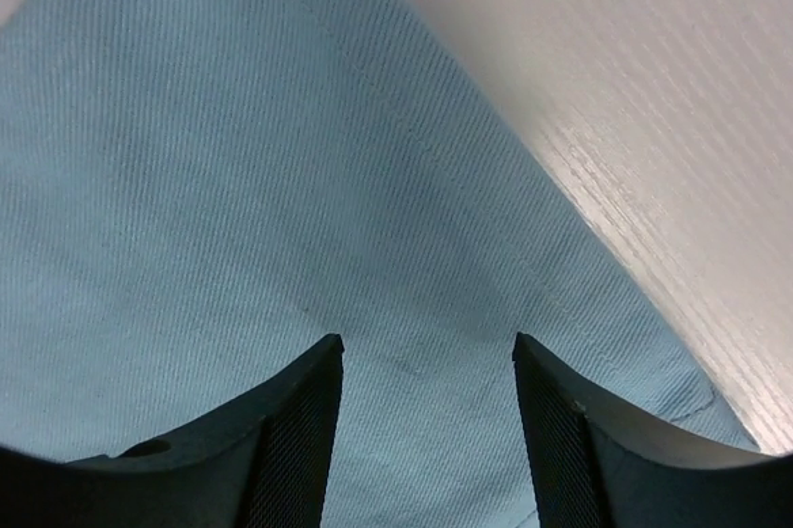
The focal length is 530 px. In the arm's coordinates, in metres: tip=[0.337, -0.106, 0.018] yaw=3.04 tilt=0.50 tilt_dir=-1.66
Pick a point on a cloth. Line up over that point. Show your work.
Cloth: at (251, 164)
Where the gripper would land: (425, 330)
Offset right in the image: about -0.045 m
Offset up in the image: about 0.050 m
Image right, in the arm's axes = (cos(yaw), sin(yaw)) = (cos(3.04), sin(3.04)) = (-0.995, 0.101)
Image up, in the arm's axes = (-sin(yaw), cos(yaw)) = (-0.101, -0.995)
Move = offset right * image right + offset up * image up = -0.045 * (-0.995, 0.101) + 0.050 * (-0.101, -0.995) = (0.040, -0.054) m
New position = tip + move = (0.337, -0.106) + (0.040, -0.054) = (0.377, -0.160) m
Length of the move = sqrt(0.040^2 + (-0.054)^2) = 0.067 m
Lined up to begin with (within 0.02 m)? 0.067 >= 0.02, so no
